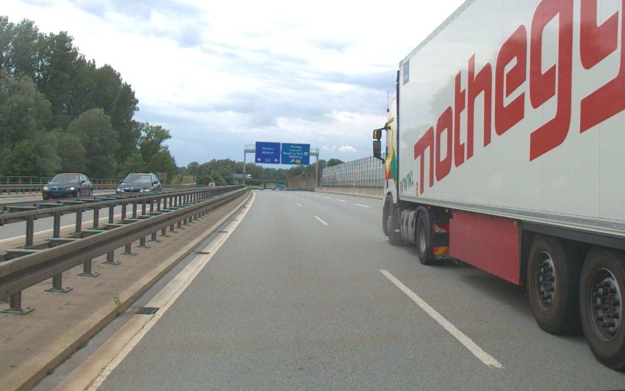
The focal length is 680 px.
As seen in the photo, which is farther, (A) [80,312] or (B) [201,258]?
(B) [201,258]

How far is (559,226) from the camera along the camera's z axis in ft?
21.7

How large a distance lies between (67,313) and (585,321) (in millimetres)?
5244

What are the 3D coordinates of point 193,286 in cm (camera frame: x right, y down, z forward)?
(-179, 129, 1013)

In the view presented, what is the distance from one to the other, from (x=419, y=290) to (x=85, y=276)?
4760mm

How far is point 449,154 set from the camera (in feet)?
35.1

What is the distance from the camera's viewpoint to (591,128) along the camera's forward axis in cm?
589

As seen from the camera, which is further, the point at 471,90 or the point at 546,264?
the point at 471,90

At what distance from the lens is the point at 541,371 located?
5727 millimetres

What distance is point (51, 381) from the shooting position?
520cm

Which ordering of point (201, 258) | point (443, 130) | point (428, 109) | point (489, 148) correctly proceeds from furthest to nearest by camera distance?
point (201, 258) → point (428, 109) → point (443, 130) → point (489, 148)

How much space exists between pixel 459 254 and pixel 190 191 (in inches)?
852

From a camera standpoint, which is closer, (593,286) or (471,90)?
(593,286)

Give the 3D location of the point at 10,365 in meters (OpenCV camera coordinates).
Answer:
(-2.36, 1.26, 5.26)

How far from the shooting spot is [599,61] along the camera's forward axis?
5789mm

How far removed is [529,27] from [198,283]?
19.6 ft

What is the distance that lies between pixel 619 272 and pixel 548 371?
3.23 ft

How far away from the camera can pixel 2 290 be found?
5.57 m

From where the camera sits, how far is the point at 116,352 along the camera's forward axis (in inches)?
244

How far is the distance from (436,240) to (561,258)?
522 cm

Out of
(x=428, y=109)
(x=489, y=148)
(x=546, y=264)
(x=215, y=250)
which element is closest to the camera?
(x=546, y=264)

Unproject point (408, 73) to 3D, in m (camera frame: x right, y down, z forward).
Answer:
(2.03, -2.47, 14.36)

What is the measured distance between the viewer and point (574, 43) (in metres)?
6.20
